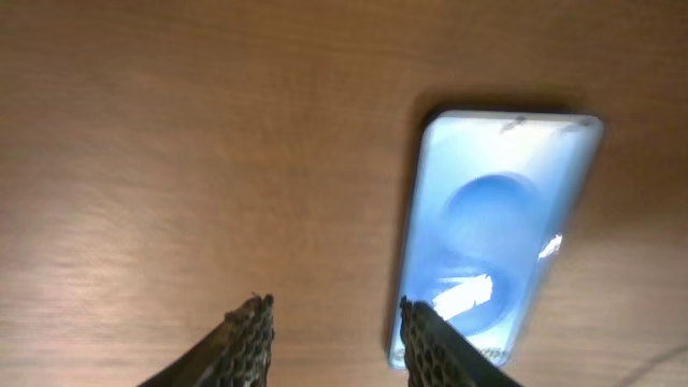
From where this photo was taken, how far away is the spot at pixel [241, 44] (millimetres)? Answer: It's about 132 millimetres away.
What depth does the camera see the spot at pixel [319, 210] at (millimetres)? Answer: That's 165 millimetres.
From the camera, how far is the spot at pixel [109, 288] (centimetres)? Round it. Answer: The spot at pixel [109, 288] sits about 18 centimetres away.
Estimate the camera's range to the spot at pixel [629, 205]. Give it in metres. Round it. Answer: Maybe 0.18 metres.
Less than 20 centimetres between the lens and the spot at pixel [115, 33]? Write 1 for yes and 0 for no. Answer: 1
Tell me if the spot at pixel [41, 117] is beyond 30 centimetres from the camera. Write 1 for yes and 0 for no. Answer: 0
